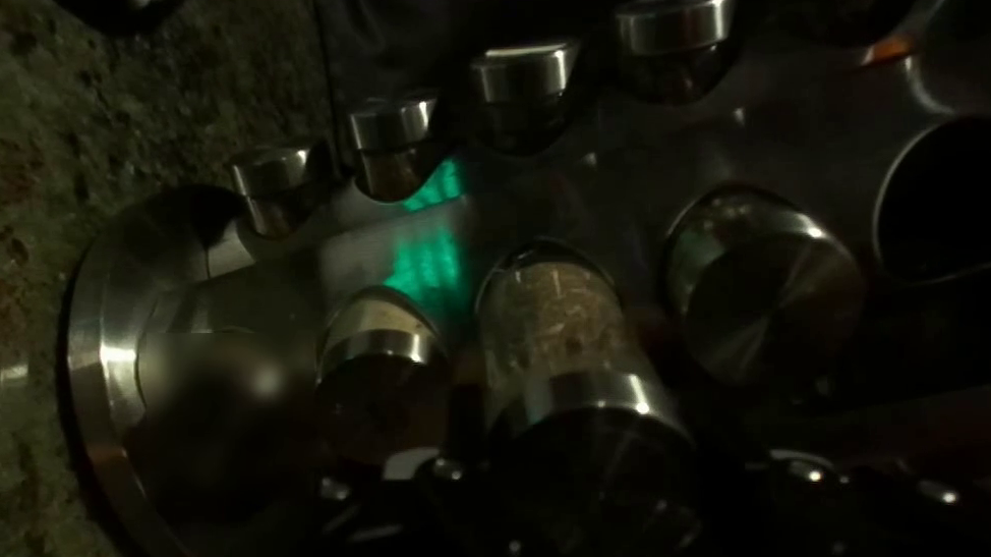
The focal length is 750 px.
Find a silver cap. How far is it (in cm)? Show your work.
Pixel: (523, 72)
Endpoints: (473, 80), (574, 65)
Size in the image = √((574 − 473)² + (80 − 65)²) = 102 px
Physical size ≈ 3.8 cm
Depth = focal length × physical size / size in the image = 750 × 3.8 / 102 = 27.9 cm
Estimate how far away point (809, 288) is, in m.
0.200
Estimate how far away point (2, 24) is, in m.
0.290
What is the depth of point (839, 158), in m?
0.214
